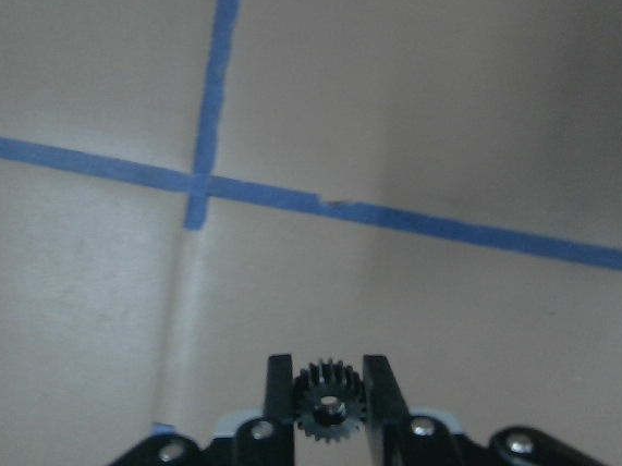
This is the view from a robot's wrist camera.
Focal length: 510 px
What gripper opening do I need for the gear? Reply in plain English.
The span of the gear from edge to edge is 18 millimetres.
